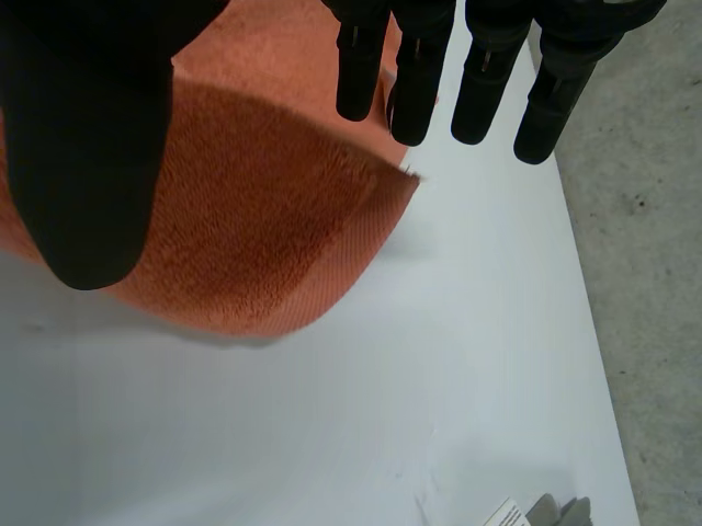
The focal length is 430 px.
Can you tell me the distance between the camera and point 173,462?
5.75 inches

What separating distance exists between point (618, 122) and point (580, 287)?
20.2 cm

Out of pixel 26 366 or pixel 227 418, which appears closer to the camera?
pixel 26 366

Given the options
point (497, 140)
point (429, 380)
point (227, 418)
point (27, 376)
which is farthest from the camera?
point (497, 140)

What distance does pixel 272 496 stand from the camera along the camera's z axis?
16.9 centimetres

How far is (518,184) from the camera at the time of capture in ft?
1.49

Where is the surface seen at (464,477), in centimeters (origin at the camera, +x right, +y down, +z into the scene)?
(7.1, 13.2, 26.0)

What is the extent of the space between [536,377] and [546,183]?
251mm

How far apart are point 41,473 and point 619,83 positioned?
0.63 m

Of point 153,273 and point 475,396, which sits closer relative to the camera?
point 153,273

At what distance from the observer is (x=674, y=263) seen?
1.534ft

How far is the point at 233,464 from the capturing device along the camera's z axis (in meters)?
0.16

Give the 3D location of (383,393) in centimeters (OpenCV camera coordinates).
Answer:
(1.9, 7.0, 22.6)

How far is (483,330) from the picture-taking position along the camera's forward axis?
32.0 cm

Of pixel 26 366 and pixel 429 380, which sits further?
pixel 429 380

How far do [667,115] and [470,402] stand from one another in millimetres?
421

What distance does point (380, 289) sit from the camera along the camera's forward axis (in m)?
0.25

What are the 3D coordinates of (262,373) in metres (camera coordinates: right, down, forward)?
(-0.035, 0.047, 0.177)

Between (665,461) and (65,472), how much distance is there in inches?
22.69

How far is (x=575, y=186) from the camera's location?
0.54 meters

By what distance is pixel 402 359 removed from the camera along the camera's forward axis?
0.24m

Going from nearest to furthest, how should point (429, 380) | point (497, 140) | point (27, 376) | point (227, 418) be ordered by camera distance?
point (27, 376) → point (227, 418) → point (429, 380) → point (497, 140)

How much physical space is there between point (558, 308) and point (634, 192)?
6.96 inches
